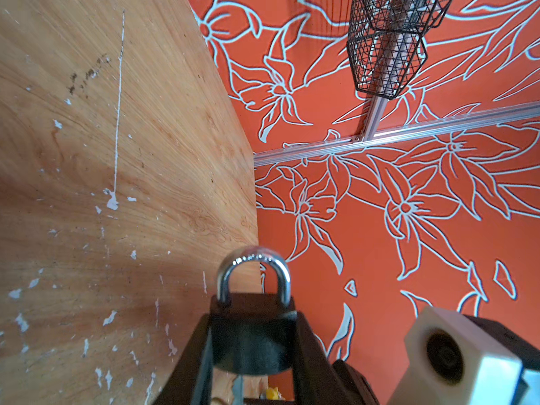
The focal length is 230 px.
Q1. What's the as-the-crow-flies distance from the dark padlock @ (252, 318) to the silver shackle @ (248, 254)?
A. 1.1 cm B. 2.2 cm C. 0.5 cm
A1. B

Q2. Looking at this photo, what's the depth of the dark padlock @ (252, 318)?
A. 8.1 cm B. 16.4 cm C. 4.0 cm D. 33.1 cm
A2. A

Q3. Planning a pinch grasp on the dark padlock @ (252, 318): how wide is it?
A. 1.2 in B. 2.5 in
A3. A

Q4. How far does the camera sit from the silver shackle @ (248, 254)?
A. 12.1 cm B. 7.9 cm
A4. B

